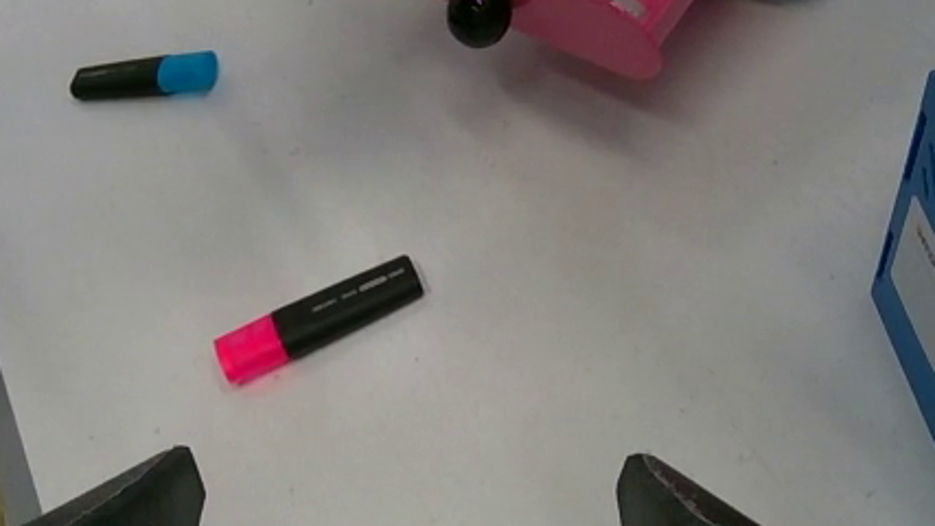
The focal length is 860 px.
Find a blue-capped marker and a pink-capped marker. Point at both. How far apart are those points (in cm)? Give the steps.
Blue-capped marker: pixel (160, 75), depth: about 52.9 cm
Pink-capped marker: pixel (340, 310), depth: about 41.1 cm
Offset across the image: about 20.0 cm
Depth offset = 52.9 - 41.1 = 11.8 cm
Distance = sqrt(offset across the image^2 + depth offset^2) = sqrt(20.0^2 + 11.8^2) = 23.2 cm
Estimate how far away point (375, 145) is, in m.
0.47
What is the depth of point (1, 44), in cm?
62.4
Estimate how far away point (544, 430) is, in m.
0.37
